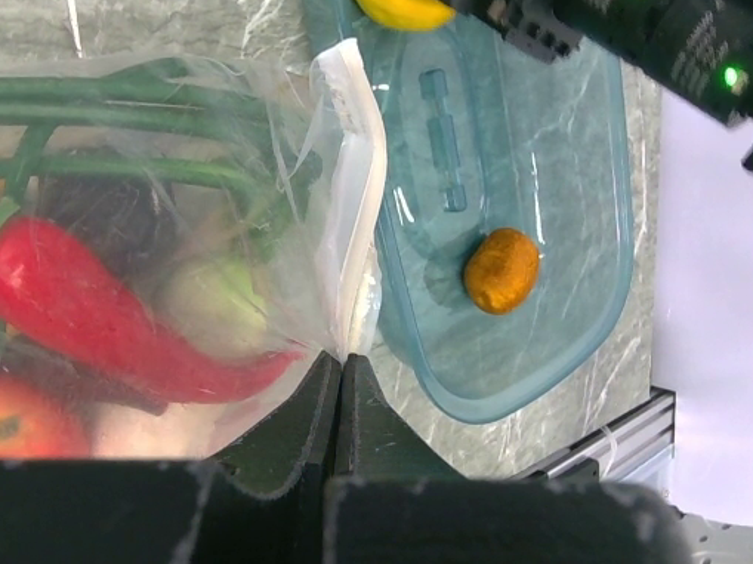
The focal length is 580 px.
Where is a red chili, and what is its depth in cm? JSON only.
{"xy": [28, 271], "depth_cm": 25.8}
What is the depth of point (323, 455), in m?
0.084
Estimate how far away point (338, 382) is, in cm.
12.2
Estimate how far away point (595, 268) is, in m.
0.595
